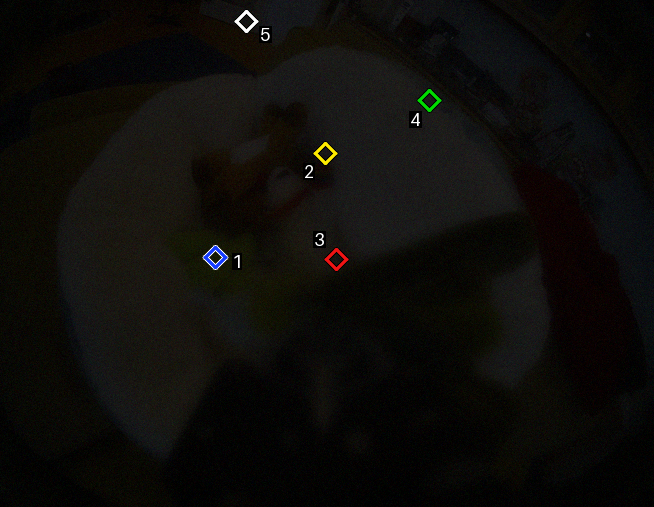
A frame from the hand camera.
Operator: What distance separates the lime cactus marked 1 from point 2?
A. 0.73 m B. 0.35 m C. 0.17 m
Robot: C
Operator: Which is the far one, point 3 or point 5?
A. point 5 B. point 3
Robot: A
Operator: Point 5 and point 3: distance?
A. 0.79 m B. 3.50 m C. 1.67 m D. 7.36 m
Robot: B
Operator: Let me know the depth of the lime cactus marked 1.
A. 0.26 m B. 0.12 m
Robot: A
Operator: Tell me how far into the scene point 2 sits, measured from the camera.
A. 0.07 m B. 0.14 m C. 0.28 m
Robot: C
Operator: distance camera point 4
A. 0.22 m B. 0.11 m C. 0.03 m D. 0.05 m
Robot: A
